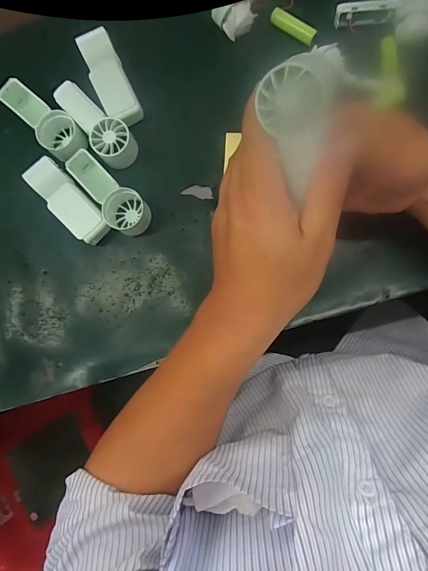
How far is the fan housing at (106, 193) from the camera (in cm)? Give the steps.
Endpoints: (76, 153), (143, 233)
Real size ~ 10.5 cm
Size in the image = sqrt((143 - 76)**2 + (233 - 153)**2) = 104 px
Focal length ~ 350 px
Depth = focal length * real size / size in the image = 350 * 10.5 / 104 = 35.3 cm
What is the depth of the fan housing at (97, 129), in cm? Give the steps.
Endpoints: (58, 86), (134, 162)
Real size ~ 10.9 cm
Size in the image = sqrt((134 - 58)**2 + (162 - 86)**2) = 107 px
Depth = focal length * real size / size in the image = 350 * 10.9 / 107 = 35.7 cm
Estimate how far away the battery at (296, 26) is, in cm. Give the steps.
Endpoints: (271, 13), (313, 39)
Real size ~ 4.9 cm
Size in the image = sqrt((313 - 271)**2 + (39 - 13)**2) = 49 px
Depth = focal length * real size / size in the image = 350 * 4.9 / 49 = 35.0 cm
